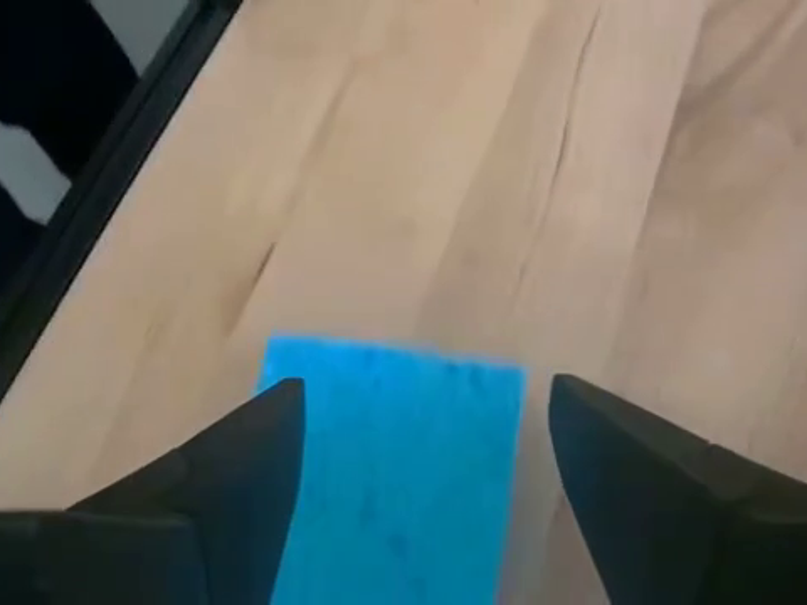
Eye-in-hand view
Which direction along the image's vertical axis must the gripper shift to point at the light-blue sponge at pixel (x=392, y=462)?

down

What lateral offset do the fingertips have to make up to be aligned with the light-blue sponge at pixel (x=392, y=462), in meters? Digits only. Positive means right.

-0.008

